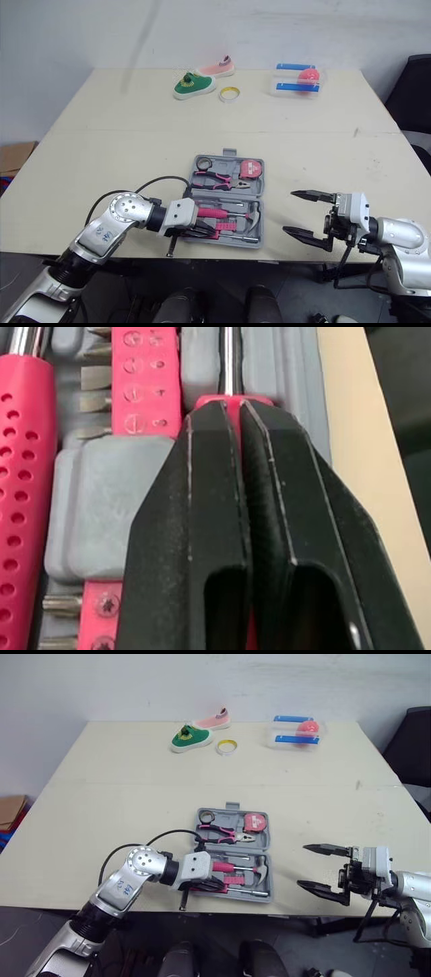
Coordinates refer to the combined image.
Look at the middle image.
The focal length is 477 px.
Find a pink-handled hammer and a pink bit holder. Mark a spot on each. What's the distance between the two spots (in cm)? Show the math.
Pink-handled hammer: at (16, 443), depth ≈ 10.3 cm
Pink bit holder: at (130, 345), depth ≈ 11.7 cm
Offset in the image plane ≈ 3.3 cm
Depth offset = 11.7 - 10.3 = 1.4 cm
Straight-line distance = sqrt(offset in the image plane^2 + depth offset^2) = sqrt(3.3^2 + 1.4^2) = 3.6 cm
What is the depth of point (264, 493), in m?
0.068
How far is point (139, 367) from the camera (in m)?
0.114
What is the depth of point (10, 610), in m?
0.090
